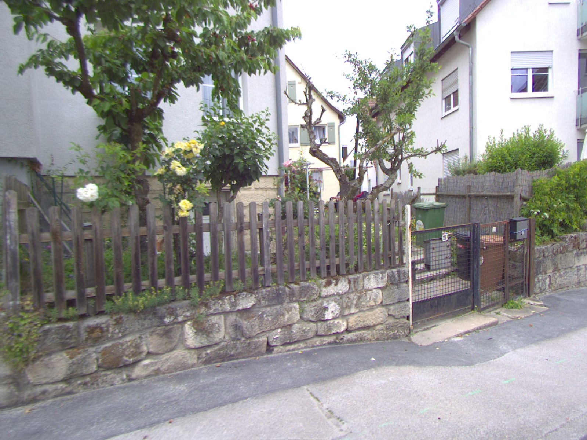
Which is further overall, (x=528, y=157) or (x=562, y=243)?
(x=528, y=157)

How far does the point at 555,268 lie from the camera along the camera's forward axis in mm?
6814

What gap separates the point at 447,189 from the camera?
9.75m

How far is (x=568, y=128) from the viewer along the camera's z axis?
11732 mm

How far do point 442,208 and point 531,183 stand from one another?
320 cm

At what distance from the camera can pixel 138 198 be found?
3752mm

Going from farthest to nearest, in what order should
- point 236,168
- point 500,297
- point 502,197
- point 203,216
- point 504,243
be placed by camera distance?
point 502,197
point 504,243
point 500,297
point 236,168
point 203,216

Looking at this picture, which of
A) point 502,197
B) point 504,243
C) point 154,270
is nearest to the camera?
point 154,270

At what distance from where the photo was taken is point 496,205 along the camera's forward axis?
7.39m

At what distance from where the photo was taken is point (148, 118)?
3.79m

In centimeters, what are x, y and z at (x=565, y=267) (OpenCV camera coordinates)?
(527, 88, 697)

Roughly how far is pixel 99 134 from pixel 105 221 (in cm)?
329

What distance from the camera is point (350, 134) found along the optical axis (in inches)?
192

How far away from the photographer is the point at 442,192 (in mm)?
9888

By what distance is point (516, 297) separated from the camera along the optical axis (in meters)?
5.87

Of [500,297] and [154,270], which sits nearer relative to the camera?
[154,270]

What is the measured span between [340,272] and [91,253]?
2480mm

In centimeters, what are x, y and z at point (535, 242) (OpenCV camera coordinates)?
(454, 42, 673)

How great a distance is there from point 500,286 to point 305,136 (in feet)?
12.4

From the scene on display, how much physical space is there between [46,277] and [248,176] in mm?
2682

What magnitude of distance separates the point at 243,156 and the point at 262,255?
5.19 ft

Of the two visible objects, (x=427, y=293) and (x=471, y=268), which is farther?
(x=427, y=293)

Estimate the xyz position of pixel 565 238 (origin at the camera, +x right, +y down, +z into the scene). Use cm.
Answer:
(530, 34, 698)
